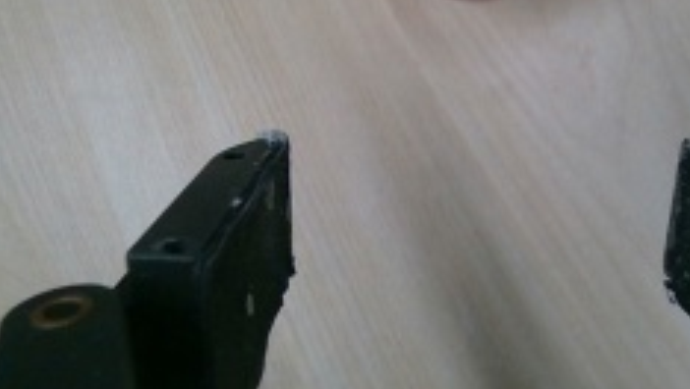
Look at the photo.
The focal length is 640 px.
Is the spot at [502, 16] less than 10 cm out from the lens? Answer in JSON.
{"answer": false}
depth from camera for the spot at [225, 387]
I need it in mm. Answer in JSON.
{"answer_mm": 77}
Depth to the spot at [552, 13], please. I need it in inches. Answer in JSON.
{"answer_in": 6.9}
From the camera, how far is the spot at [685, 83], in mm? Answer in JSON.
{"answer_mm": 166}
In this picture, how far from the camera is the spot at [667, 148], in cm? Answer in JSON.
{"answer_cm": 16.4}
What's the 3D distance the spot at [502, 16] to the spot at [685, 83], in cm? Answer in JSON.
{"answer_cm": 5.4}
